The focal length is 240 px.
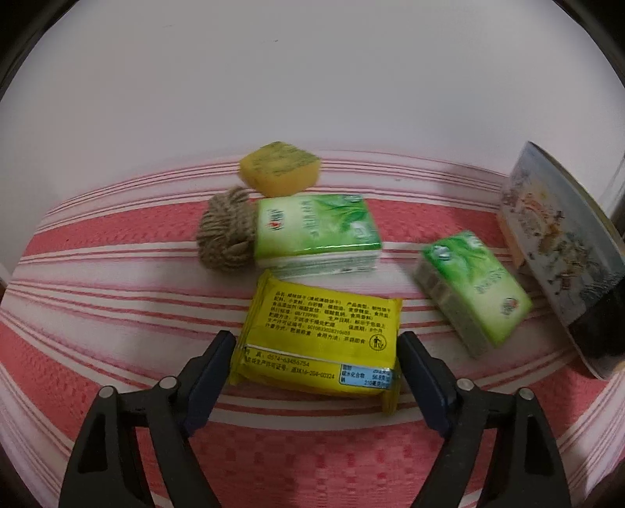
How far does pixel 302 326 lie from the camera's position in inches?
4.16

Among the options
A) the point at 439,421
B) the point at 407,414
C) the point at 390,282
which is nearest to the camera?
the point at 439,421

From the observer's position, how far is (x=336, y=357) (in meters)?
0.097

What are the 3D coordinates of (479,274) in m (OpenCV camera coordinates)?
(0.098, 0.003, 0.114)

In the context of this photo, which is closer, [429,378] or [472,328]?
[429,378]

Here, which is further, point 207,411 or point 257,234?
point 257,234

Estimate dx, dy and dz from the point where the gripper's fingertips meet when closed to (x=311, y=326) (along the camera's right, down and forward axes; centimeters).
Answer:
(0.1, -0.9, -2.5)

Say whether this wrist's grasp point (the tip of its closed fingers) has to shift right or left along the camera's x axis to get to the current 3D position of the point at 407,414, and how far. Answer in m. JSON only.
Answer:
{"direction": "right", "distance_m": 0.052}

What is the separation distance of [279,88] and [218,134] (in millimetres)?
88

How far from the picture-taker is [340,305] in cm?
11.2

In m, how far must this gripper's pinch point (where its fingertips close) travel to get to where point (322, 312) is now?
0.026

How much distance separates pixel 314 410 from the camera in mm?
108

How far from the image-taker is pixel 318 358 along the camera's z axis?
97mm

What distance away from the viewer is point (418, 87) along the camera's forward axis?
0.179 meters

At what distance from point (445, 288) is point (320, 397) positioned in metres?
0.091

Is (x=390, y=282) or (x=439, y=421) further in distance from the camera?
(x=390, y=282)

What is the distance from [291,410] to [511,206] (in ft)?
0.777

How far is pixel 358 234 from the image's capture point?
13.7 cm

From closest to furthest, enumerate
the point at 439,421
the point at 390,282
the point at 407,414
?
1. the point at 439,421
2. the point at 407,414
3. the point at 390,282

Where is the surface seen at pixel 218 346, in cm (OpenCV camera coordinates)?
(-4.0, 3.3, 9.3)

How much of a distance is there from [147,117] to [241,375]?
29.2cm

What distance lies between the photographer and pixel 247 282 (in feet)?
0.501

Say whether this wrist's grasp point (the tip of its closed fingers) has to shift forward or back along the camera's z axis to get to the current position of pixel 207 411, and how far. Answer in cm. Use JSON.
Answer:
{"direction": "back", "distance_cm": 5.8}

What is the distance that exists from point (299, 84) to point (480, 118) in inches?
8.71

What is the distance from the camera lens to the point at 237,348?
10.2 cm

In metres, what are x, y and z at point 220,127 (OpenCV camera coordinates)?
(-0.100, -0.158, 0.220)

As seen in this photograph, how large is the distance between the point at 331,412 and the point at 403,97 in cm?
28.4
